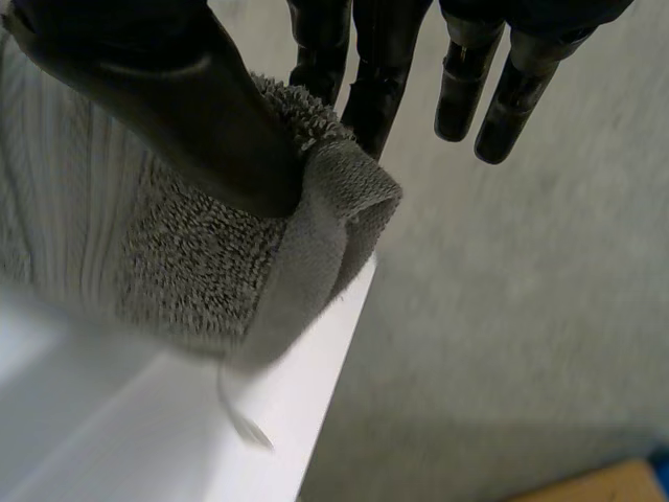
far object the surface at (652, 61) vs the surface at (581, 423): the surface at (581, 423)
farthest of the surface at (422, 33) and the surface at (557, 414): the surface at (557, 414)
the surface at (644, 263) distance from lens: 0.598 meters
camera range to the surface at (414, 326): 0.723 meters
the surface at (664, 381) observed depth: 0.648 meters
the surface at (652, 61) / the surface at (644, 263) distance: 0.276 meters
